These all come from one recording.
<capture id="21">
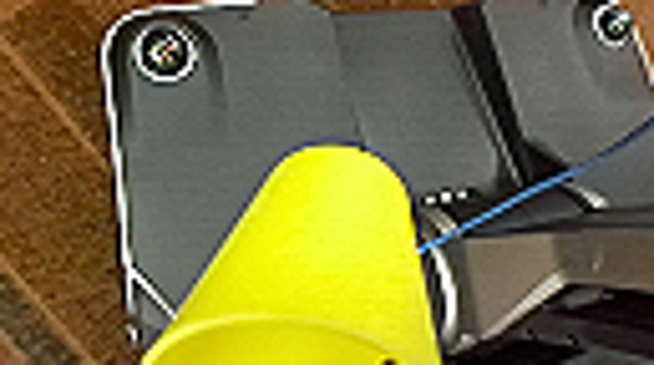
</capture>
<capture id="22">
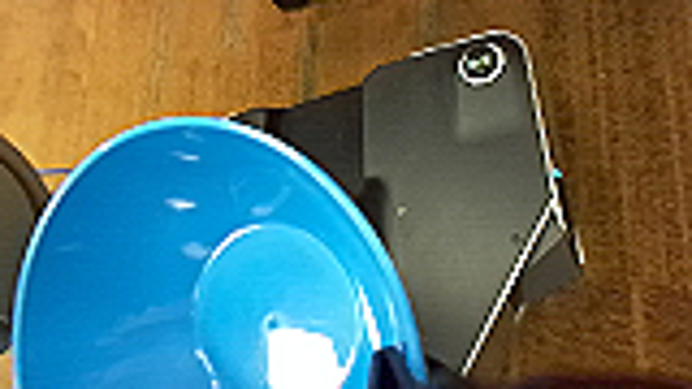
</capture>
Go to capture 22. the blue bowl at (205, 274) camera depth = 19.5 centimeters
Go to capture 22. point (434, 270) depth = 45.3 centimeters
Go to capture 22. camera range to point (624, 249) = 62.8 centimeters
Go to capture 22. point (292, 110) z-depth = 67.7 centimeters
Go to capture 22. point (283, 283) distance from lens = 18.0 centimeters
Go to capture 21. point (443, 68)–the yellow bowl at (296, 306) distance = 49.1 centimeters
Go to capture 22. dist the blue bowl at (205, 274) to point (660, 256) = 69.1 centimeters
